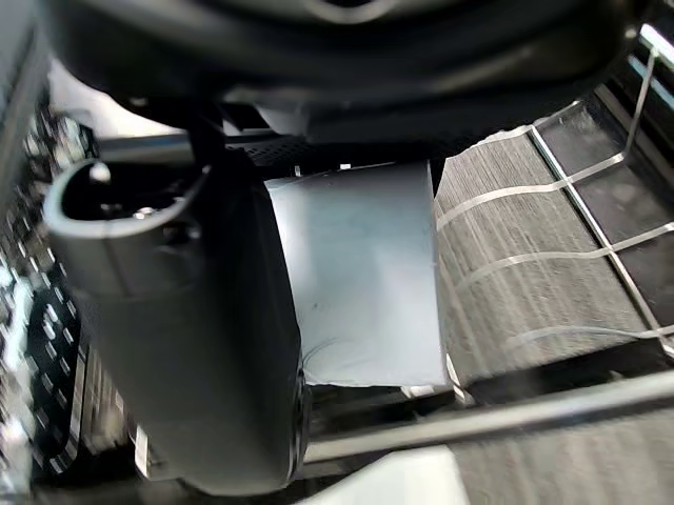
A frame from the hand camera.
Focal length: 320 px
Which is closer to where the photo was taken from, pixel x=559, y=476 or pixel x=379, y=254? Tell me briefly.
Pixel x=379, y=254, it seems.
What's the depth to pixel x=152, y=357? No need to be exact. Tell me briefly.
Roughly 2 inches from the viewpoint.
What's the distance from my viewpoint to pixel x=596, y=453? No need to be exact. Tell me briefly.
20 inches, roughly.
From pixel x=581, y=484, how far is pixel x=379, y=254? No need to be exact. Tell me briefly.
About 27 inches.
Please give distance of pixel x=33, y=489 from pixel x=152, y=357. No need to be exact. Tell me briefly.
Close to 9 inches.
What's the 3D distance pixel x=478, y=77 to pixel x=596, y=453? No need to be exact. Tell me briefly.
Looks like 27 inches.
How big is the depth gap between pixel x=581, y=484 and pixel x=478, y=77? No need to be exact. Answer in a sentence.
Pixel x=581, y=484 is farther by 18 inches.
